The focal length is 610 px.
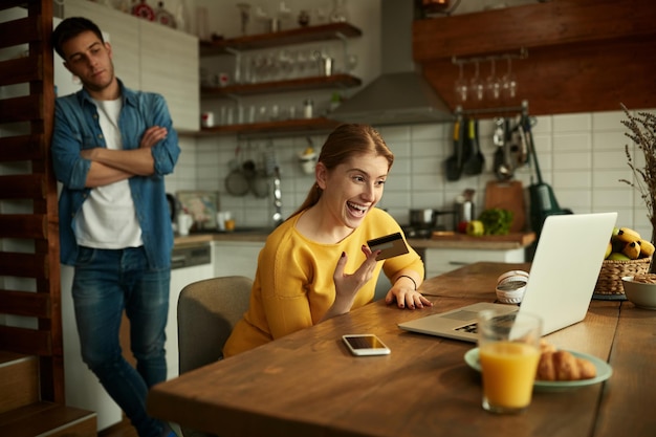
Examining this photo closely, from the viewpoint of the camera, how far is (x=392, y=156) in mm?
1545

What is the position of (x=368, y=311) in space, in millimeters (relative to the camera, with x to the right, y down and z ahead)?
(91, 211, 1384)

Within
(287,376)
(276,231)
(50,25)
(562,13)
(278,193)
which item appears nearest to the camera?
(287,376)

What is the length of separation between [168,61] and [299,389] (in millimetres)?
3223

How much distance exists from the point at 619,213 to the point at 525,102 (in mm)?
793

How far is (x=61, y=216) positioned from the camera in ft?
7.55

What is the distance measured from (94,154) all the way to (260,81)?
6.96ft

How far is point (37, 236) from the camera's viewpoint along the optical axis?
2.25 m

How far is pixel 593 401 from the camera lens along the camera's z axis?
0.78 meters

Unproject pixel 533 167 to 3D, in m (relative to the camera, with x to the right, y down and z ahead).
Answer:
(1.17, -0.29, 3.49)

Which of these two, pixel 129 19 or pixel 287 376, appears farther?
pixel 129 19

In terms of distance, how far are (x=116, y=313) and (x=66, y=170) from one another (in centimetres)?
56

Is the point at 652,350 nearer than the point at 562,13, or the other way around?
the point at 652,350

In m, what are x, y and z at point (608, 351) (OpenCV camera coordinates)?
(0.47, 0.22, 1.03)

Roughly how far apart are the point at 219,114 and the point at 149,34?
38.6 inches

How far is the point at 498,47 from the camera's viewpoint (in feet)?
11.2

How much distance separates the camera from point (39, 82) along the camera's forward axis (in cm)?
222

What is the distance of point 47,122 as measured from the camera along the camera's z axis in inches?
87.8

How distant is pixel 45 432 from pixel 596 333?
1.75m

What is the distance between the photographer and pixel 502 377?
2.42 feet

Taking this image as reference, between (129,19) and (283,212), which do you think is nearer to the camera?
(129,19)

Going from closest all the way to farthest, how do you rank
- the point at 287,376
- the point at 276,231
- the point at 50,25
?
1. the point at 287,376
2. the point at 276,231
3. the point at 50,25

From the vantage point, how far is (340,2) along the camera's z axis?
12.7 ft
